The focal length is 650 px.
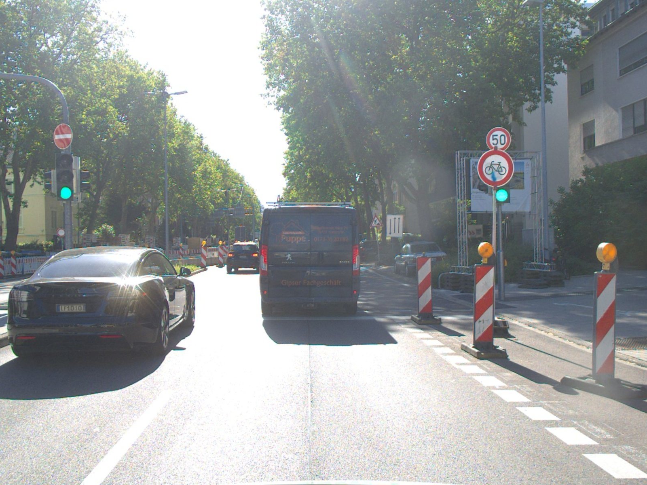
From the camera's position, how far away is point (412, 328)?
11421 millimetres

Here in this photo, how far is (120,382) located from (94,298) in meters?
1.02

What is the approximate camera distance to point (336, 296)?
41.4ft

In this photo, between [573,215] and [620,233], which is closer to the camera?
[620,233]

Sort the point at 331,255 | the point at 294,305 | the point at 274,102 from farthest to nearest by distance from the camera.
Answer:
the point at 274,102 > the point at 294,305 > the point at 331,255

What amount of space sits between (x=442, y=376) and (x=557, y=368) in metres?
1.34

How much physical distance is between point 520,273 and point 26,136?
33866 millimetres

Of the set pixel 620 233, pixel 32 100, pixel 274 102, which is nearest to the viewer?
pixel 620 233

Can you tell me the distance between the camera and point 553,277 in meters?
19.2

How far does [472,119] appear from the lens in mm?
33707

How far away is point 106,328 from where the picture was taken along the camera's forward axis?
7366 millimetres

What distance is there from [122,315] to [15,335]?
1.18 metres

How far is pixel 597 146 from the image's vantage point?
111 feet

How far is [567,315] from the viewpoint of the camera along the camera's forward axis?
12.5m

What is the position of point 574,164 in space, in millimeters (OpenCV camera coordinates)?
(14909, -4397, 38975)

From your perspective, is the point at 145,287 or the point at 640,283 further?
the point at 640,283

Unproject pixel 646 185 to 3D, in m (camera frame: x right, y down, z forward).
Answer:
(11.65, -1.96, 23.68)

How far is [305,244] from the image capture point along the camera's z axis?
12608mm

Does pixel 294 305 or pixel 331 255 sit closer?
pixel 331 255

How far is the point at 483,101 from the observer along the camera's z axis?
108ft

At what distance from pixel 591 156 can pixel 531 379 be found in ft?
98.7

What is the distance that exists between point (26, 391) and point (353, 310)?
7490 mm

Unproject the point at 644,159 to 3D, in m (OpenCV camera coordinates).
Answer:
(12.36, -3.06, 25.33)
